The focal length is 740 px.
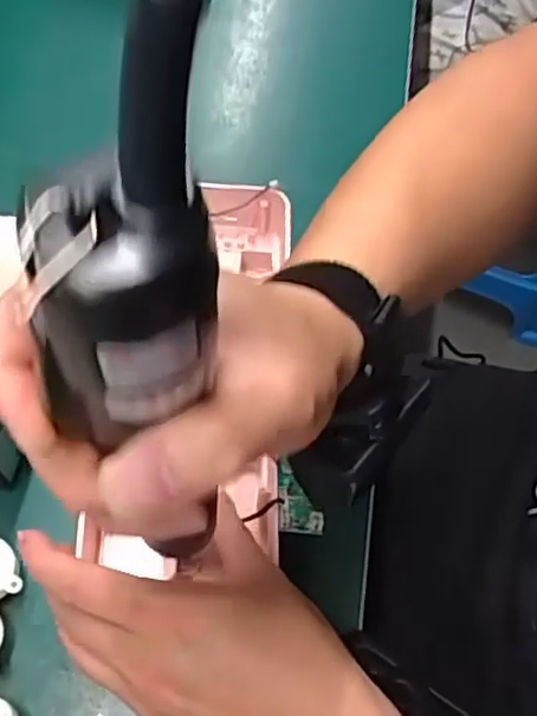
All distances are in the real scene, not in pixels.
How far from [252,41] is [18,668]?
1.515ft

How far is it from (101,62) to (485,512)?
452 mm

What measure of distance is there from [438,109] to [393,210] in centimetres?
5.8

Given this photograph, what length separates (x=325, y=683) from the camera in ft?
0.94

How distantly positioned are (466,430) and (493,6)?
554mm

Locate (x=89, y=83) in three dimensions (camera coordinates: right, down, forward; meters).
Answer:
(-0.141, -0.215, 0.603)

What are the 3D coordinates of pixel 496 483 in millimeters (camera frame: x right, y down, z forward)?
(163, 90, 517)

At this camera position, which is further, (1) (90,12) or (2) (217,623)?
(1) (90,12)

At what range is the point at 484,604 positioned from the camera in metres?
0.44

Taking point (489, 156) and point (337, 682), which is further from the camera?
point (489, 156)

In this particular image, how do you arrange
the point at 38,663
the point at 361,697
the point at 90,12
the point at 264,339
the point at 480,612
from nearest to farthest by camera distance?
the point at 264,339
the point at 361,697
the point at 38,663
the point at 480,612
the point at 90,12

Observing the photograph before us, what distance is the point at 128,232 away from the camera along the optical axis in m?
0.14

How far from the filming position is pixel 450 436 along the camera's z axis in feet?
1.73

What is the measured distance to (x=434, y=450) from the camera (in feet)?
1.72

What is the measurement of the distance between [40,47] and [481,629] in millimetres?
519

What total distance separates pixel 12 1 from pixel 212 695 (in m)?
0.51

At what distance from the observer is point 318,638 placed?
0.988ft

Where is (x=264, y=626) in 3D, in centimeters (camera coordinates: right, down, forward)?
(-0.2, 11.1, 29.7)

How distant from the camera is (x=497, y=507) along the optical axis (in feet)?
1.69

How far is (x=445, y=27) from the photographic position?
2.816 ft

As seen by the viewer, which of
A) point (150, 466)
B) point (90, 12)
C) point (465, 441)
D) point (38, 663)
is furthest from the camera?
point (90, 12)

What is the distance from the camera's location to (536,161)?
0.34 metres
